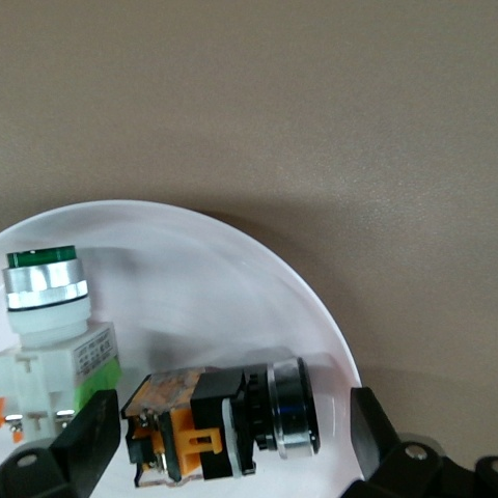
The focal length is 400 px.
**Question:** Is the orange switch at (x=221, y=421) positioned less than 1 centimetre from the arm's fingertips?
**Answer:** nope

